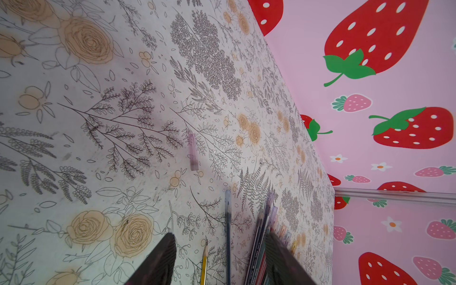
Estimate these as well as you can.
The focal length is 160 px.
Question: Which side of the fingers is the yellow pencil at <206, 252> on, and how far over?
Answer: 22 mm to the left

Question: The yellow pencil at <206, 252>: does the gripper go up or down in its camera picture to point straight at it?
Answer: Down

Question: The yellow pencil at <206, 252> — how far ahead of the fingertips along the approach axis?
Answer: About 73 mm

